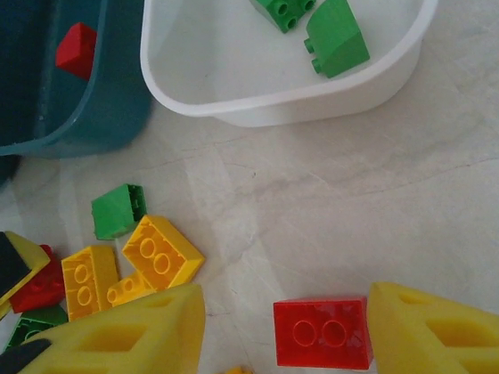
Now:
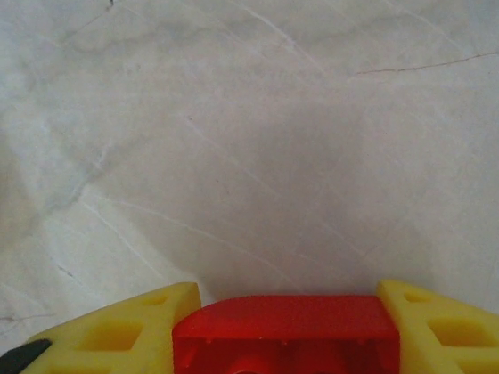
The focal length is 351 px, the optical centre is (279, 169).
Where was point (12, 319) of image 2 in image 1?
[212, 315]
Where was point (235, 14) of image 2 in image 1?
[303, 174]
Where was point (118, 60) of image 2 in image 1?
[257, 197]
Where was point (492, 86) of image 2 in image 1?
[419, 196]
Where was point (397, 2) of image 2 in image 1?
[371, 163]
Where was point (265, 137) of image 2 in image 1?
[318, 226]
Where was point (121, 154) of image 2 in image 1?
[258, 237]
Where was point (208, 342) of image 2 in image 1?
[292, 307]
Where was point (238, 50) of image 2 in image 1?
[305, 189]
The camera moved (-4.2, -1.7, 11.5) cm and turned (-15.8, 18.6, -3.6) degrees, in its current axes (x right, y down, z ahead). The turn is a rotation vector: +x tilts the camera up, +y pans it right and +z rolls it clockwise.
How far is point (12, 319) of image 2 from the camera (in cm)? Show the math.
In image 1: (212, 315)
Lens distortion: small
Corrected for the turn = (212, 315) rotated by (15.8, -18.6, 3.6) degrees = (84, 213)
Parallax in y = 213 - 319 = -106 px
Pixels from centre = 213 - 169 = 44 px
Depth = (focal length * move down - pixels from centre * move ahead) / parallax = (351 * (-1.7) - 44 * 11.5) / (-106) = (-596.7 - 506) / (-106) = -1102.7 / (-106) = 10.4 cm
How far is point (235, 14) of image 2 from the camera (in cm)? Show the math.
In image 1: (303, 174)
Lens distortion: small
Corrected for the turn = (303, 174) rotated by (15.8, -18.6, 3.6) degrees = (188, 71)
Parallax in y = 71 - 14 = 57 px
Pixels from centre = 71 - 169 = -98 px
Depth = (focal length * move down - pixels from centre * move ahead) / parallax = (351 * (-1.7) - (-98) * 11.5) / 57 = (-596.7 - (-1127)) / 57 = 530.3 / 57 = 9.3 cm
